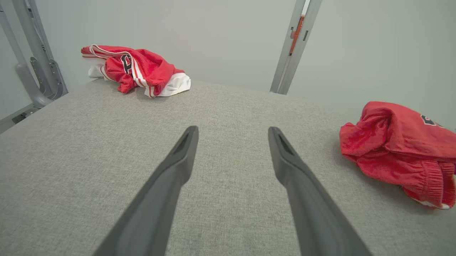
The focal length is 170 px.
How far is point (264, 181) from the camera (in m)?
0.212
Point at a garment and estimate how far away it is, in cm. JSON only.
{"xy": [135, 68], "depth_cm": 32.8}
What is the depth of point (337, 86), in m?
0.718
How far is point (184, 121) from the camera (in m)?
0.285
